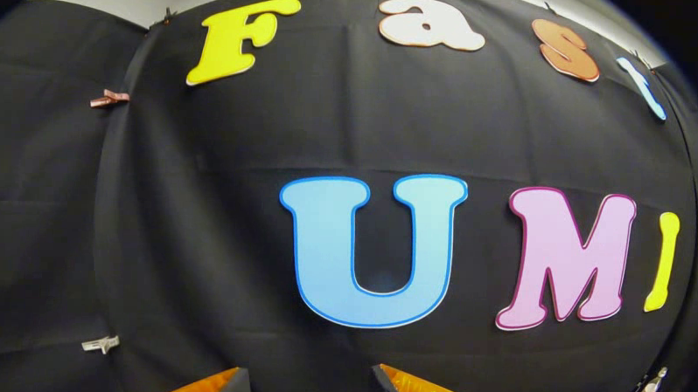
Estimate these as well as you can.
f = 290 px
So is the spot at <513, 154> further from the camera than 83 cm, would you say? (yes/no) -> no
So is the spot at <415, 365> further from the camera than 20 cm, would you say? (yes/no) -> yes
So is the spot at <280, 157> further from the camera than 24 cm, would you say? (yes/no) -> yes
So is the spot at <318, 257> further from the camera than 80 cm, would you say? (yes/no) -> no
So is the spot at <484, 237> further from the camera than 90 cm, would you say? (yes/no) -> no
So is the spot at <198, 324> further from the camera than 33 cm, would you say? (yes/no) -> yes
